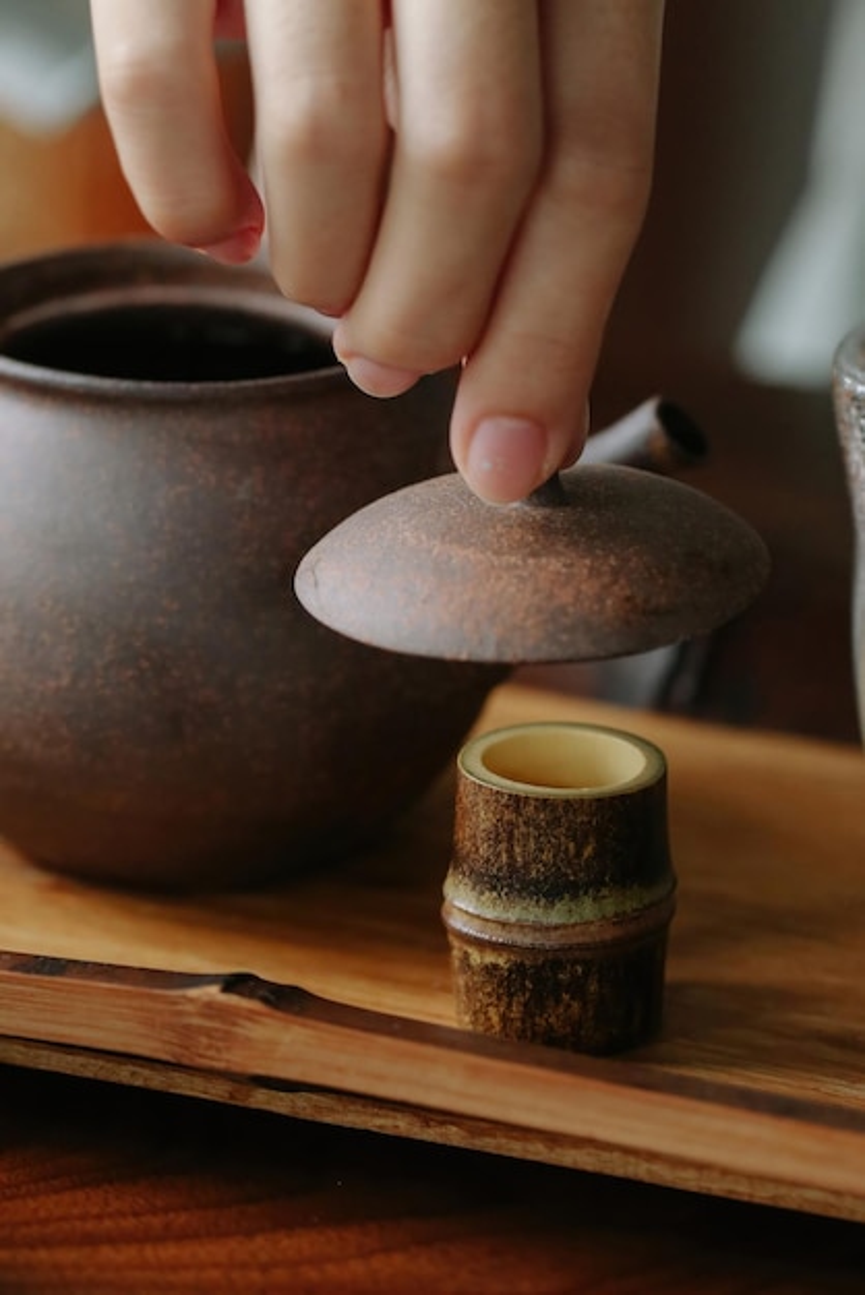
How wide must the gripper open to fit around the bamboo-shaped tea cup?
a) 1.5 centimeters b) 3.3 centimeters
b)
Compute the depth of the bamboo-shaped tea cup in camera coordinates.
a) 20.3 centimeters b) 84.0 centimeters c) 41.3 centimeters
c)
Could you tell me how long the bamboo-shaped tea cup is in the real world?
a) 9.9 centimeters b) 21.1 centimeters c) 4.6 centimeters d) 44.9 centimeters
c)
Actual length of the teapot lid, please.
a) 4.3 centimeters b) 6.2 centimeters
b)
